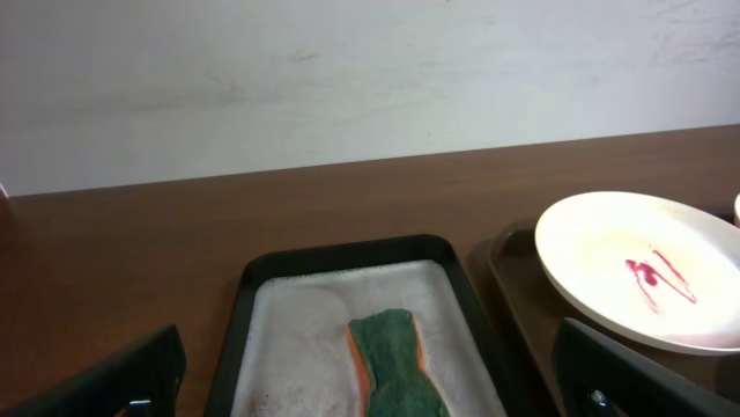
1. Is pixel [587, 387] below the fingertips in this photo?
Yes
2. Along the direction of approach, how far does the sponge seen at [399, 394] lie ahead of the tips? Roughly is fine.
10 centimetres
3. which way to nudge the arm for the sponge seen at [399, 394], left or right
Right
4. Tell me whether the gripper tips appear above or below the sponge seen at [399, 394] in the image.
Above
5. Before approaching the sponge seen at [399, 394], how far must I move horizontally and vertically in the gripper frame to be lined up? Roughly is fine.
2 centimetres right, 15 centimetres down
